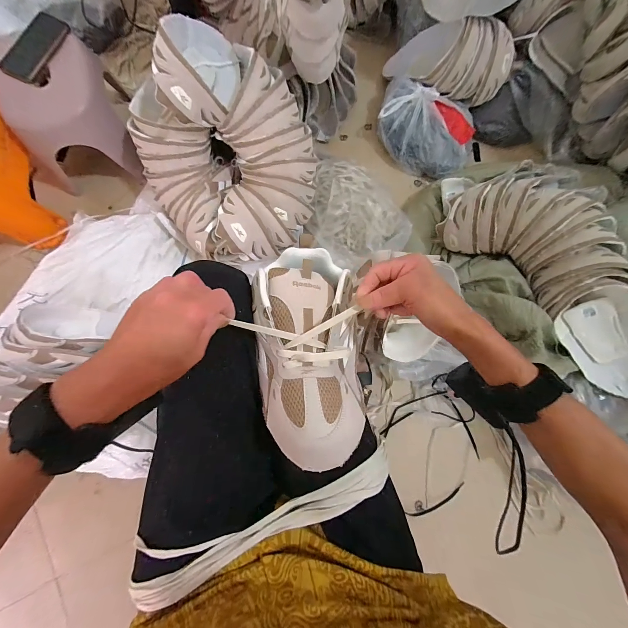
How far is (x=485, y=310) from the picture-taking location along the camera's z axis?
60.7cm

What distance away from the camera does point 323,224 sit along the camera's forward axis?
27.57 inches

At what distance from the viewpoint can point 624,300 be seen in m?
0.552

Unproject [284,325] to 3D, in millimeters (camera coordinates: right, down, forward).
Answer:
(-31, 12, 303)

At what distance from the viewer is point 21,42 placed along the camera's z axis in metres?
0.601

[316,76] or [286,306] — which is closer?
[286,306]

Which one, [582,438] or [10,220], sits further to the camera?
[10,220]

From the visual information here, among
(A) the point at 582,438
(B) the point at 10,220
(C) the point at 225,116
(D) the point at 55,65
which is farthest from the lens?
(B) the point at 10,220

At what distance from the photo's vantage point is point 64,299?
56.9cm

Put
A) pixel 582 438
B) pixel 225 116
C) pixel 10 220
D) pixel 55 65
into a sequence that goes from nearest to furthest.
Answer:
pixel 582 438
pixel 225 116
pixel 55 65
pixel 10 220

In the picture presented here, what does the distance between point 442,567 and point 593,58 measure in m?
1.252

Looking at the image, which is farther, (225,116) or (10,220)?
(10,220)

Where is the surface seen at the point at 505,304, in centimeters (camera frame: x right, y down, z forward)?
(38.7, -1.9, 56.7)

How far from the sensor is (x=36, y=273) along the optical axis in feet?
1.891

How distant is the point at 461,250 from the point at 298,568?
635mm

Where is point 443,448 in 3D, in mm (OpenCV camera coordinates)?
(304, 315, 657)

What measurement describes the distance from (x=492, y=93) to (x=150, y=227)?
0.916 meters

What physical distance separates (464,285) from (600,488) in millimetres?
475

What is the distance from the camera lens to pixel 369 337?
56.9 cm

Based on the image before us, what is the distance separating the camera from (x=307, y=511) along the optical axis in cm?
29.9

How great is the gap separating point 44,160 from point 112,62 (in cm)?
40.7

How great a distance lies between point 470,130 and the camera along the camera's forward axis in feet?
2.391

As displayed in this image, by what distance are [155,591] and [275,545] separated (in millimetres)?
120
